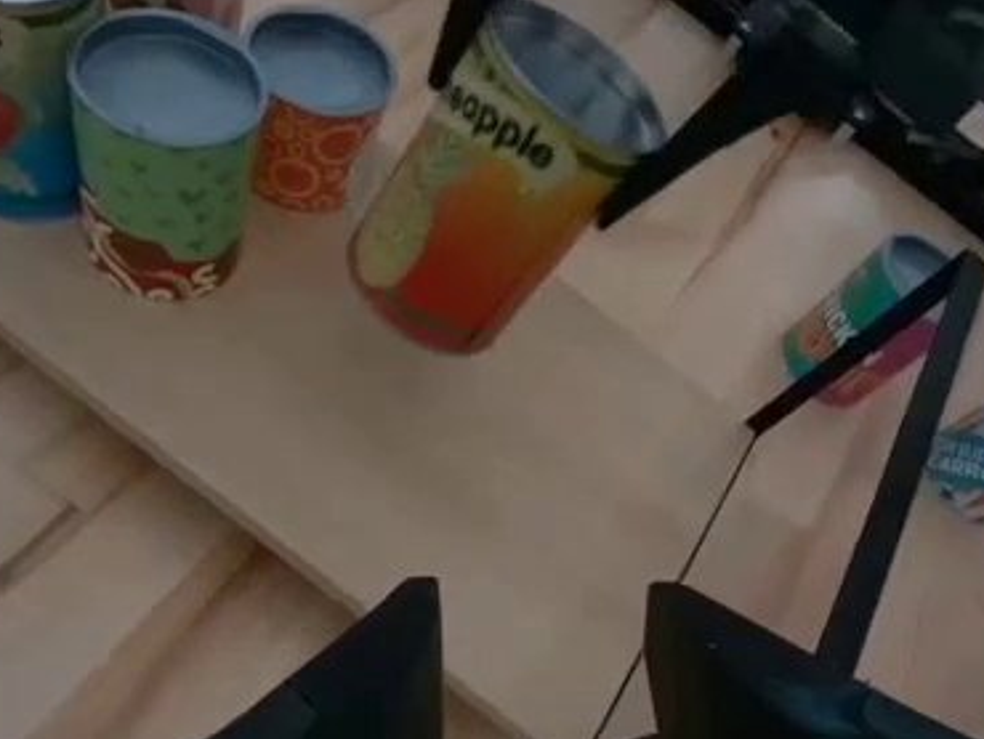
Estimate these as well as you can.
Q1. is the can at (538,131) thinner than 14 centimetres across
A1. Yes.

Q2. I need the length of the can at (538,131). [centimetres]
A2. 11.2

